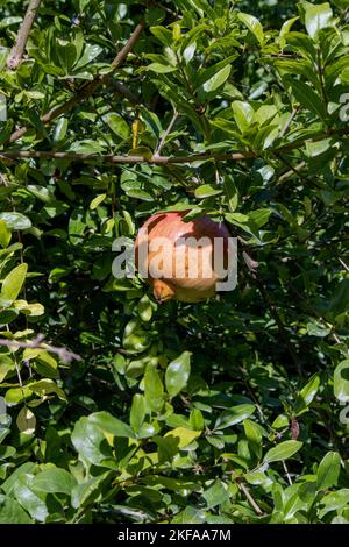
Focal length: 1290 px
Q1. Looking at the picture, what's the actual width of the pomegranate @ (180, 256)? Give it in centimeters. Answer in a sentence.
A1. A gripper closing on the pomegranate @ (180, 256) needs an opening of about 8 cm.

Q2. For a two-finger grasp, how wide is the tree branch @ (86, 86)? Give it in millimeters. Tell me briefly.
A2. The breadth of the tree branch @ (86, 86) is about 11 mm.

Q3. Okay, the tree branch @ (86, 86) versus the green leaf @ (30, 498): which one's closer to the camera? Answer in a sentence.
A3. In the comparison between the tree branch @ (86, 86) and the green leaf @ (30, 498), the closer to the camera is the green leaf.

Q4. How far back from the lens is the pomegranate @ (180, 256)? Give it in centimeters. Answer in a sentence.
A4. Looking through the camera, the pomegranate @ (180, 256) is about 115 cm away.

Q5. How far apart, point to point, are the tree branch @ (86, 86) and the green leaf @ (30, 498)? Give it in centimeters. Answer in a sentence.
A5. From the tree branch @ (86, 86) to the green leaf @ (30, 498) it is 42 cm.

